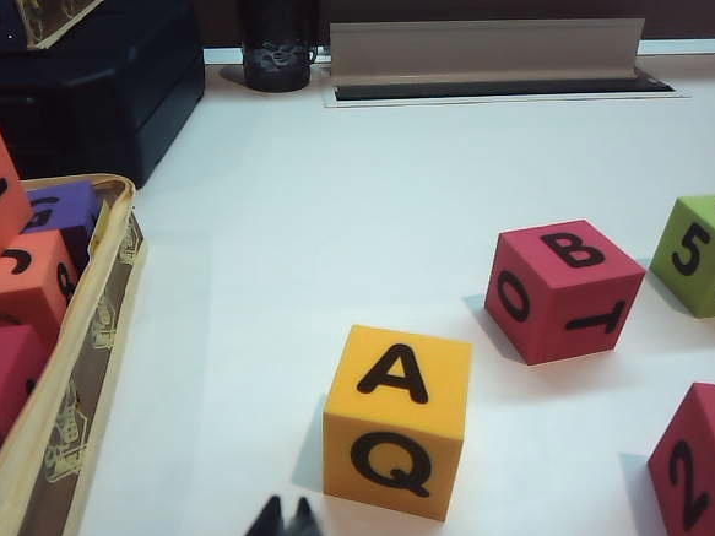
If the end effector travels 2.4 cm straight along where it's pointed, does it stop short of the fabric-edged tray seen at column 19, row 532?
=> Yep
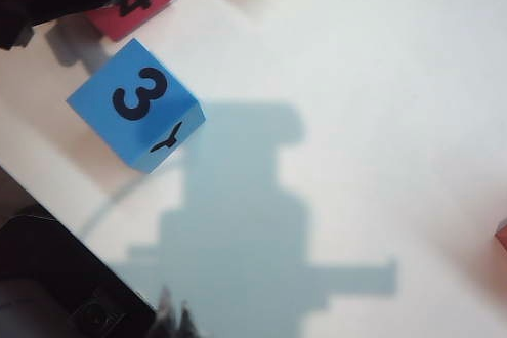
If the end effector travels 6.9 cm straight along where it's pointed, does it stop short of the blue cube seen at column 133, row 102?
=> Yep
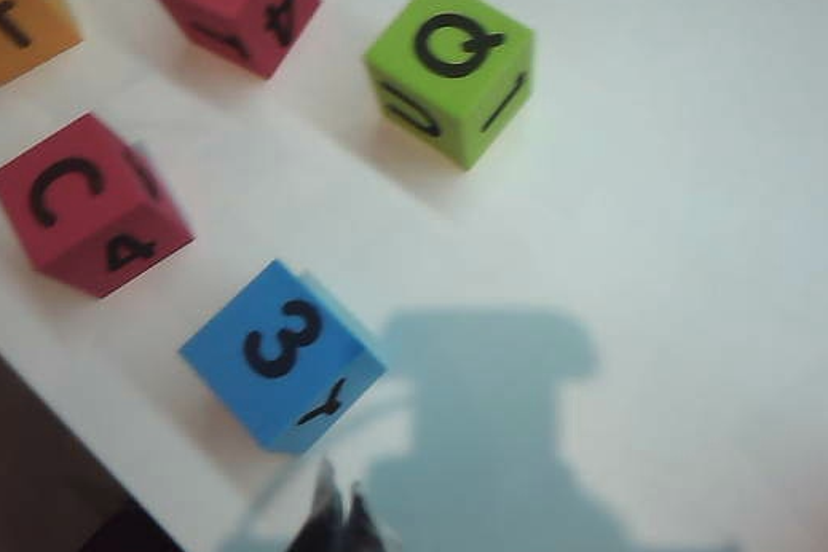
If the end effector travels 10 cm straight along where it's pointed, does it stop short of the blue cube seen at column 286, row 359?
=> Yep
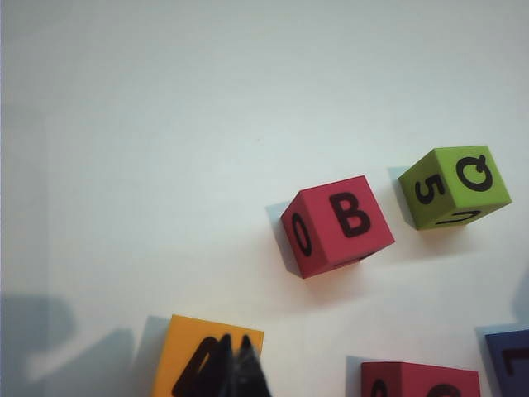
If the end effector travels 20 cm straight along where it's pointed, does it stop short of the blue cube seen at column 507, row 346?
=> Nope
